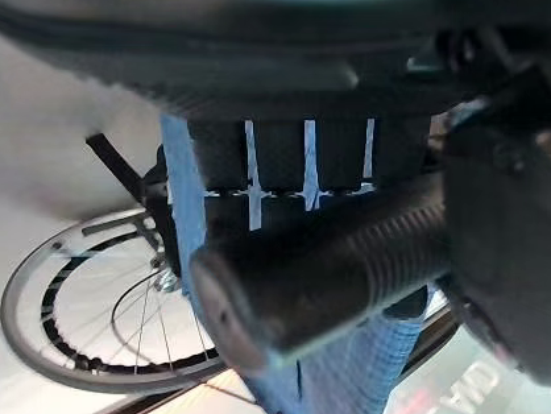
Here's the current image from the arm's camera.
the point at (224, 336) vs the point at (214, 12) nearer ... the point at (214, 12)
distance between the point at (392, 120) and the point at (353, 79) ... 4 centimeters
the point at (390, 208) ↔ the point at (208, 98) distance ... 5 centimeters
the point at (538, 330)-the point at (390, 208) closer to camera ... the point at (538, 330)
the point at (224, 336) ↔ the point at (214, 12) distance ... 6 centimeters
